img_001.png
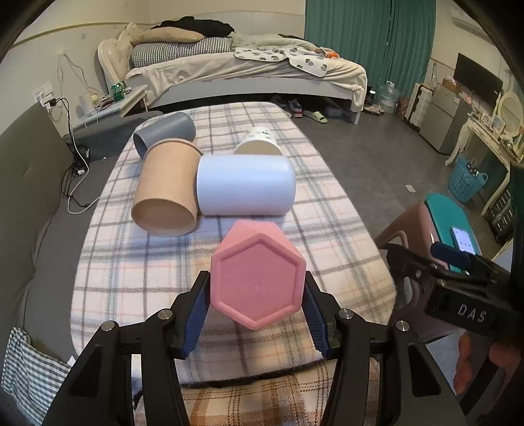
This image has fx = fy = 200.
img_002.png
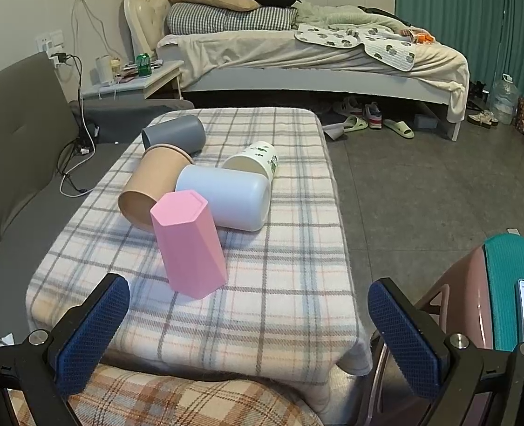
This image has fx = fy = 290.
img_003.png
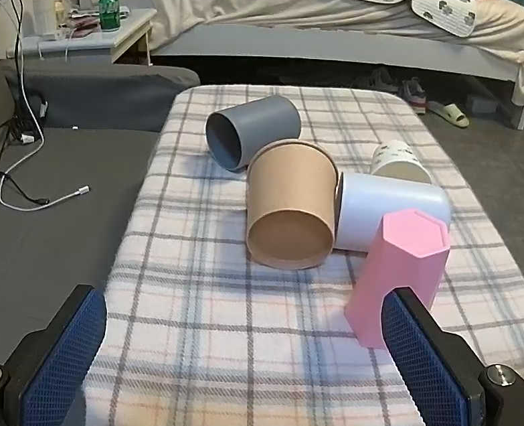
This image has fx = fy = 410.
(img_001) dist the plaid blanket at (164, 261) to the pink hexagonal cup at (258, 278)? ~15.4 centimeters.
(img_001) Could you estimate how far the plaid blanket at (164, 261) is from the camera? ~20.9 centimeters.
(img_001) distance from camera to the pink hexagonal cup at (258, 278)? ~9.7 centimeters.
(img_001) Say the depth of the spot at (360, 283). ~19.3 centimeters.
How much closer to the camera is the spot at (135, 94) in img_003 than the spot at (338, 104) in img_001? 76.9 centimeters.
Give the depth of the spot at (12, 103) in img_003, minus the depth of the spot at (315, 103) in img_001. -79.0 centimeters.
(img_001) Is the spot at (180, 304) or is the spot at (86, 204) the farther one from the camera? The spot at (86, 204).
